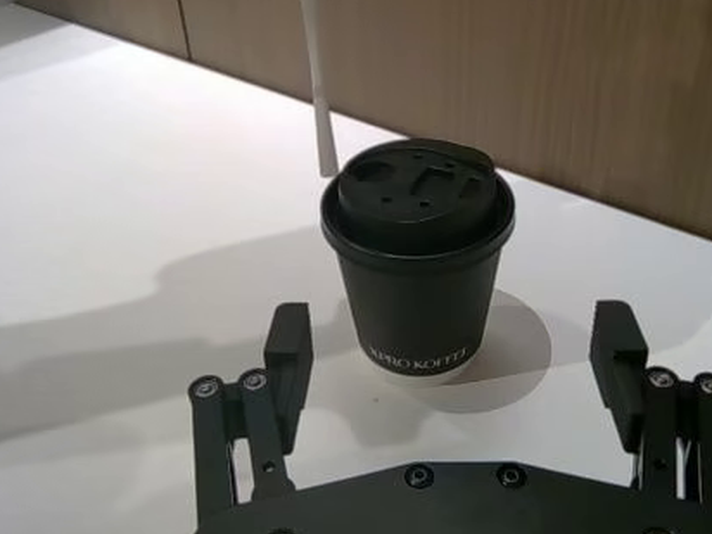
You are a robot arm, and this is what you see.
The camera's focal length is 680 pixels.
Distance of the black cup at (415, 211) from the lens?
0.289 meters
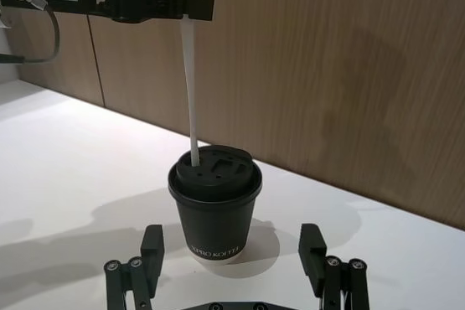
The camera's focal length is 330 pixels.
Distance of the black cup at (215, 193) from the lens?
0.283 meters
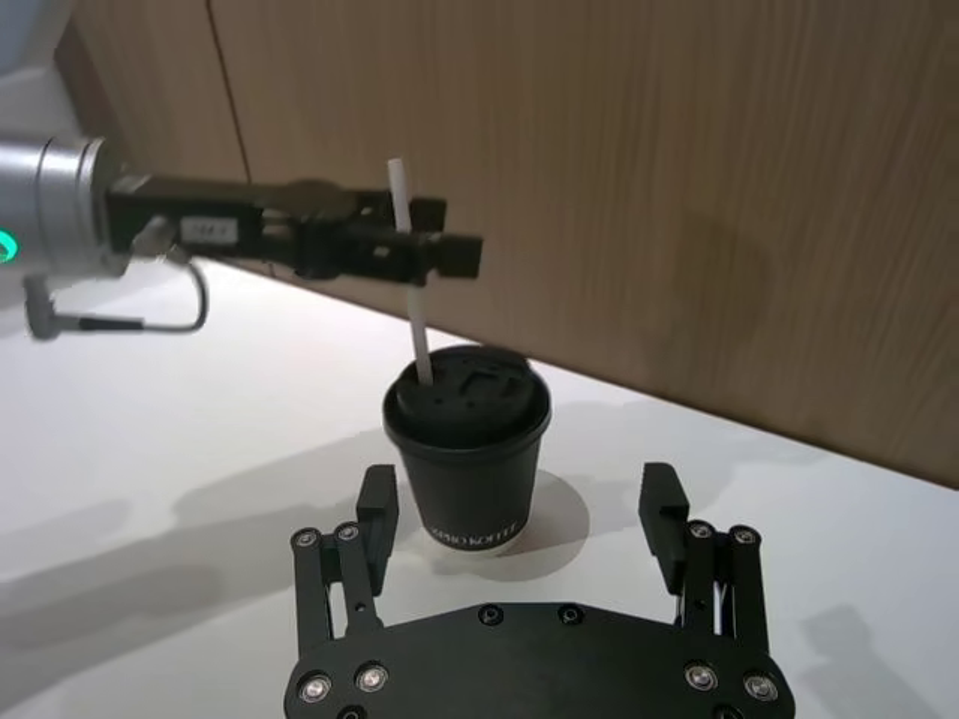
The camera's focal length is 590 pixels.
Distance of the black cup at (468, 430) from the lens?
0.283 meters
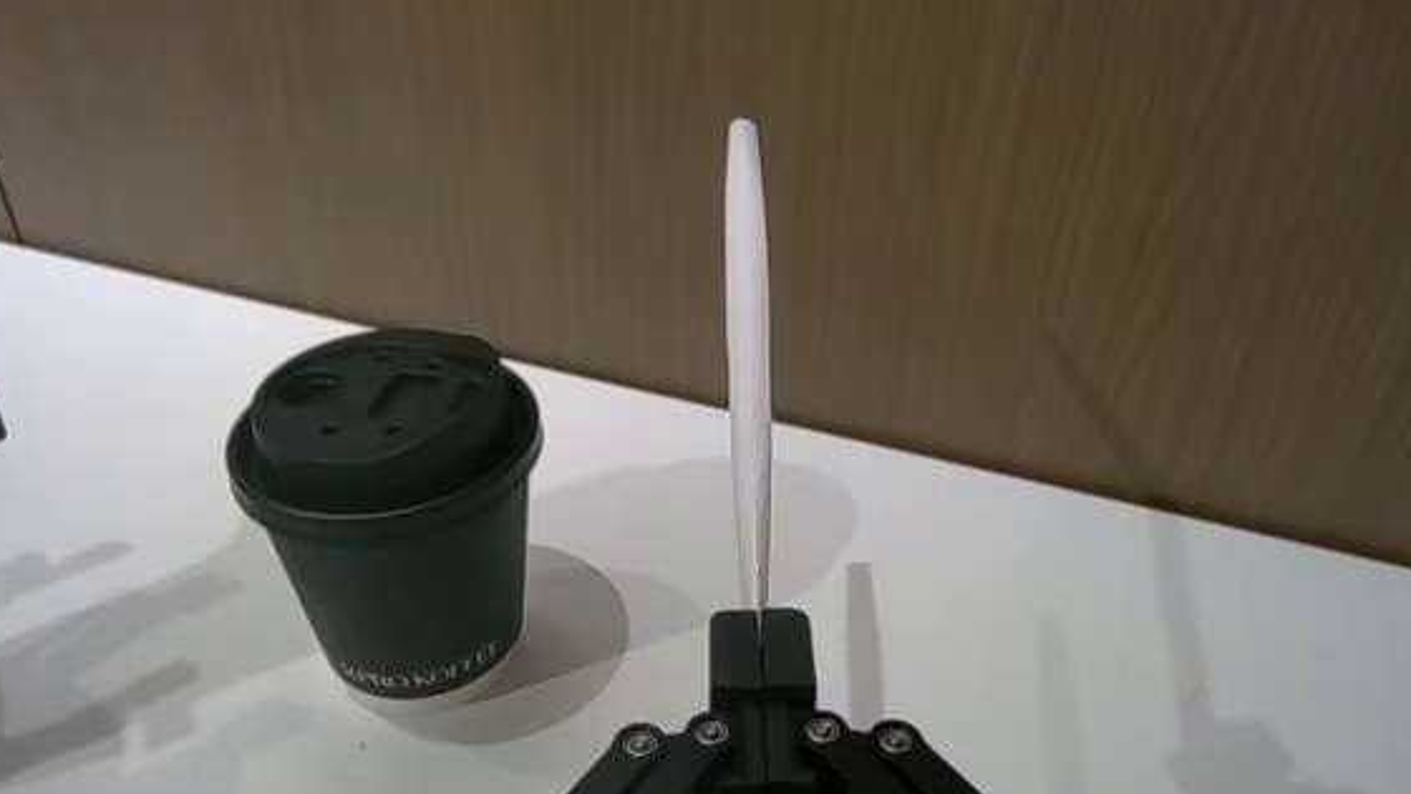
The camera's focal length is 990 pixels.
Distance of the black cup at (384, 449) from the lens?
0.261 meters
